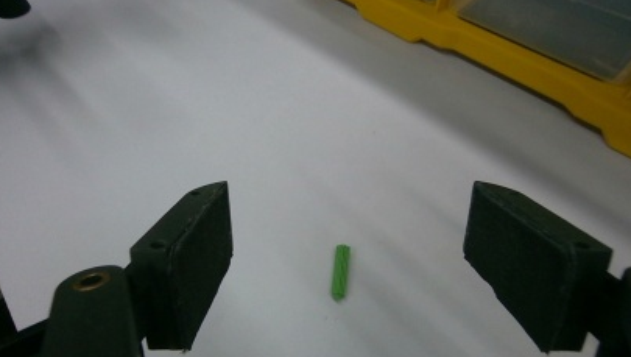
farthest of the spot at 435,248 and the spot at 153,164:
spot at 153,164
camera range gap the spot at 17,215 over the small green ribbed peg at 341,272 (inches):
1.2
